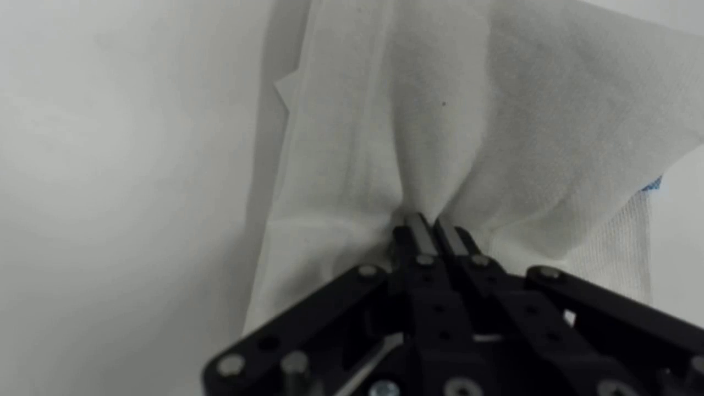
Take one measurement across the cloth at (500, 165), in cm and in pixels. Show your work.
Actual size ≈ 14.8 cm
Opposite edges: (280, 165), (669, 165)
Size in pixels = 669 - 280 = 389 px
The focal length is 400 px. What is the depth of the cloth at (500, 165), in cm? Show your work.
Distance = focal length * actual size / size in pixels = 400 * 14.8 / 389 = 15.2 cm
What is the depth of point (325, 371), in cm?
9.8
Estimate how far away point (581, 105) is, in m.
0.15
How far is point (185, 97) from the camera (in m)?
0.16
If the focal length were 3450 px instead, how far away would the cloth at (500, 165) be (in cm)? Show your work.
Distance = focal length * actual size / size in pixels = 3450 * 14.8 / 389 = 131.3 cm
